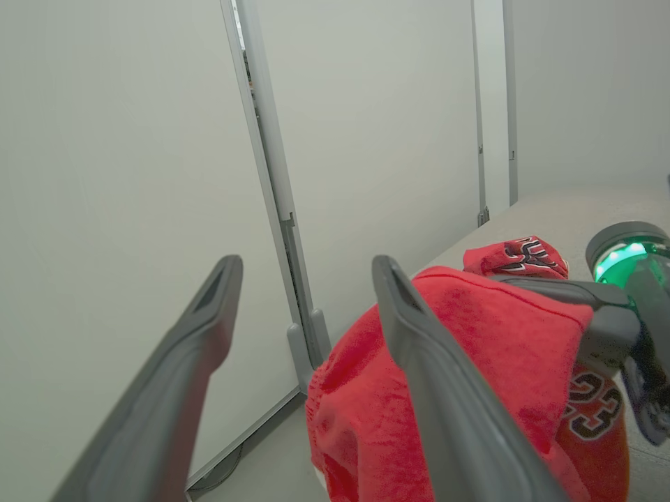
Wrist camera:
camera to the spot at column 488, row 60 distance pls
1.158 metres.
The spot at column 493, row 53 — depth?
1.141 metres.
Length of the straight line joining the spot at column 438, row 148 and the spot at column 84, row 429?
1.181 metres.
Which one is more in the foreground, the spot at column 177, row 209 or the spot at column 438, row 148?
The spot at column 177, row 209.
What's the z-distance of the spot at column 84, row 429 from the camera?
0.516 metres.
How far is it from the spot at column 344, row 143 over to the spot at column 177, row 209?
0.447 metres.
Identify whichever of the spot at column 344, row 143 and the spot at column 444, row 80 lies farther from the camera.
The spot at column 444, row 80.
